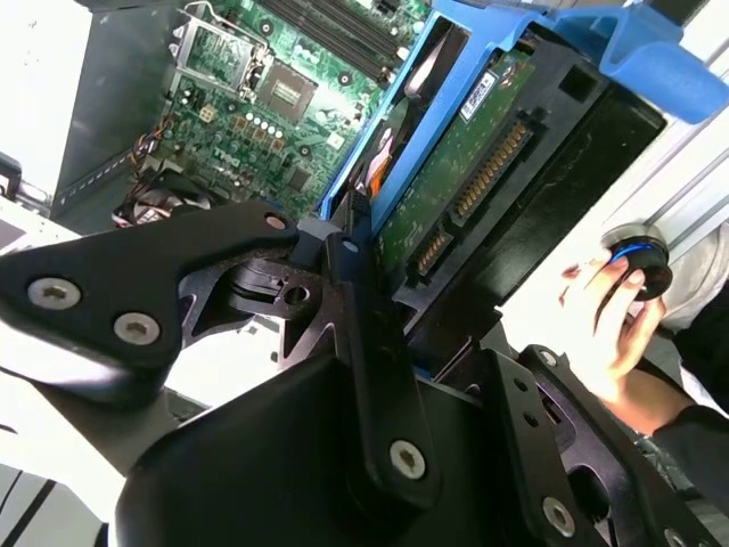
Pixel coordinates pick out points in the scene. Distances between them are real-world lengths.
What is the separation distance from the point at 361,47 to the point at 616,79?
0.32 m

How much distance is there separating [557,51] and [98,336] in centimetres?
9.8

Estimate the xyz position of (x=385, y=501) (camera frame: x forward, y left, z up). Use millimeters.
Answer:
(61, -3, -31)

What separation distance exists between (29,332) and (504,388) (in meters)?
0.08

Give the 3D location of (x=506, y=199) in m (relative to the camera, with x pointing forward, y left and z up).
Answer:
(0.100, -0.032, 0.016)

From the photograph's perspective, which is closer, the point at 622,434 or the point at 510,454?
the point at 510,454

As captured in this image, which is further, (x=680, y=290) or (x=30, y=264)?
(x=680, y=290)

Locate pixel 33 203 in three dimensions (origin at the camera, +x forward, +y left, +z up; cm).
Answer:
(30.8, 22.8, 4.7)

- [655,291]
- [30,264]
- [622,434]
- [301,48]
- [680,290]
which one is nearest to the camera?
[30,264]

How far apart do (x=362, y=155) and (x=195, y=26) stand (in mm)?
236

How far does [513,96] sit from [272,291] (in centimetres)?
7.2

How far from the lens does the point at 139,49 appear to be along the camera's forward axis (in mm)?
313

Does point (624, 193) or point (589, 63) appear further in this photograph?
point (624, 193)

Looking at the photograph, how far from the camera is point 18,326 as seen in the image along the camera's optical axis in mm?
60

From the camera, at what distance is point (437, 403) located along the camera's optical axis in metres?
0.09

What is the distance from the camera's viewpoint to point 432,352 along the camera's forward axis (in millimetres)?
123

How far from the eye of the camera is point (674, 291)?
70.6 centimetres

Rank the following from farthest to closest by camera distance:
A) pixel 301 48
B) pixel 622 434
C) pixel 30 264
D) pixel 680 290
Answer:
pixel 680 290 → pixel 301 48 → pixel 622 434 → pixel 30 264

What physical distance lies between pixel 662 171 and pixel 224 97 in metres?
0.41

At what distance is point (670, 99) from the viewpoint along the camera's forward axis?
8.1cm

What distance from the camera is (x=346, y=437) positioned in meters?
0.07

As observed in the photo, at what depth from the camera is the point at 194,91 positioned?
0.40m

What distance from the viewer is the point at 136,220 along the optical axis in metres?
0.33
